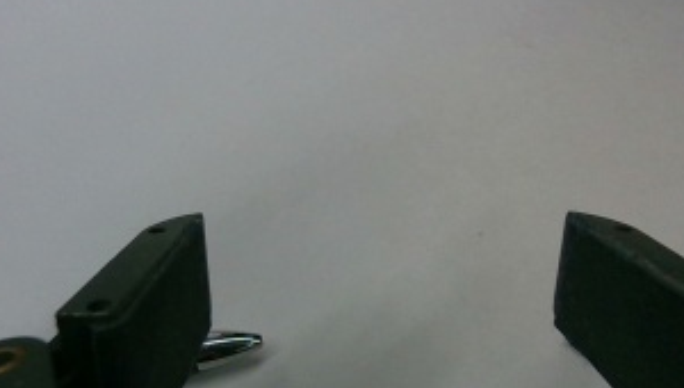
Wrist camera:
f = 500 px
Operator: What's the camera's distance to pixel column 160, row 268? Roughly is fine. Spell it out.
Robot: Seventy-seven millimetres
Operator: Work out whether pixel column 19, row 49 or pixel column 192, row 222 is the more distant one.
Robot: Pixel column 19, row 49
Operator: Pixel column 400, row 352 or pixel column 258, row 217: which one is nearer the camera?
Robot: Pixel column 400, row 352
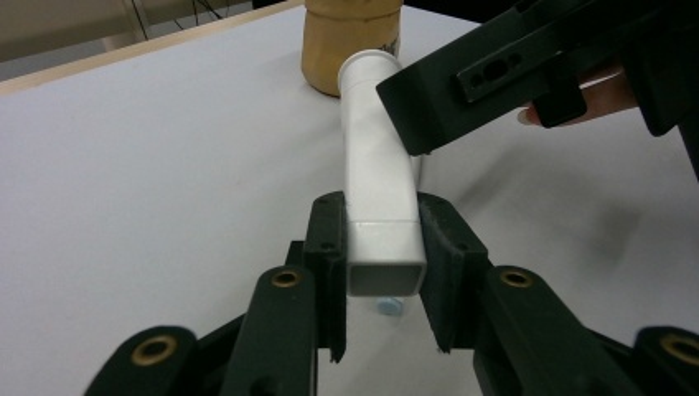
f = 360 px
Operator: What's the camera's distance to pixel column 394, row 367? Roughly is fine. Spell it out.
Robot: One hundred forty millimetres
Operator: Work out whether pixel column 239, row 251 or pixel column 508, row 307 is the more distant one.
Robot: Pixel column 239, row 251
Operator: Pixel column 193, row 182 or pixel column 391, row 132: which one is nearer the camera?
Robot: Pixel column 391, row 132
